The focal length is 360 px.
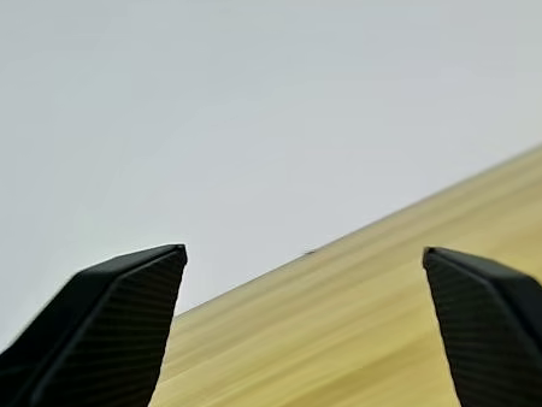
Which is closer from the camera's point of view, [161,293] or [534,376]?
[534,376]

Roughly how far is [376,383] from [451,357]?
0.797 feet

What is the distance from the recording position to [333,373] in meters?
0.34

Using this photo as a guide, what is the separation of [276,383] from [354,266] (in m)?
0.27

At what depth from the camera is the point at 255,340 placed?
19.41 inches

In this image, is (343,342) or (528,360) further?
(343,342)

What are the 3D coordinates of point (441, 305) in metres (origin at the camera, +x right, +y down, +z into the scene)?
(0.043, 0.026, 0.089)

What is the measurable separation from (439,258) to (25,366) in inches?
3.37

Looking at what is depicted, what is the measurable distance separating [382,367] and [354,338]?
69 mm

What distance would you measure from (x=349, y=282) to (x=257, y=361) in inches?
7.24

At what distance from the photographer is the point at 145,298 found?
79 mm

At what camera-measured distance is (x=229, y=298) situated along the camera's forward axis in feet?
2.43

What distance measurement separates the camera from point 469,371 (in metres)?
0.07

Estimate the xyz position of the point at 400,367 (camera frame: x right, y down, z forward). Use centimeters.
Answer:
(11.0, 14.0, 29.9)

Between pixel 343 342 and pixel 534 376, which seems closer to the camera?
pixel 534 376

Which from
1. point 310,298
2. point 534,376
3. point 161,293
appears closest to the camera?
point 534,376

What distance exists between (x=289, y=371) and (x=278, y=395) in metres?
0.04

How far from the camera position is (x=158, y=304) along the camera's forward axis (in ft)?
0.29

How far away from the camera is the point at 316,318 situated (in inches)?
18.67

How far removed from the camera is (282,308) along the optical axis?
0.56m

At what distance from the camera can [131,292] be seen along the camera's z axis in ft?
0.24

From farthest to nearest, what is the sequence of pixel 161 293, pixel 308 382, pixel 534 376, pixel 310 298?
1. pixel 310 298
2. pixel 308 382
3. pixel 161 293
4. pixel 534 376

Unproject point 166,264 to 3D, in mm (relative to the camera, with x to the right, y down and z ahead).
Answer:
(-26, 15, 91)
